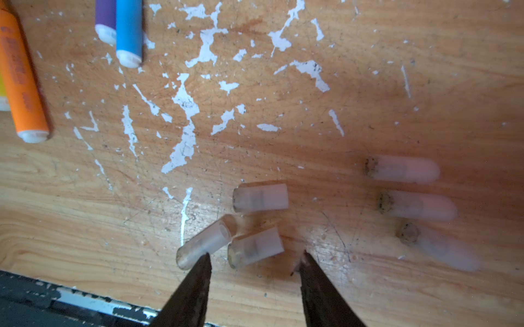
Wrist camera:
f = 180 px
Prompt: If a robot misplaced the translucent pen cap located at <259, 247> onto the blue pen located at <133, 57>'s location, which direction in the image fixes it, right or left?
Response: Right.

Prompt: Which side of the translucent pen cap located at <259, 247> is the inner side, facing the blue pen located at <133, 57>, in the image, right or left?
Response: Left.

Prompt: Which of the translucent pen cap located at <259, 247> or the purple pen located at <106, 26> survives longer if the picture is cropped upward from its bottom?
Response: The purple pen.

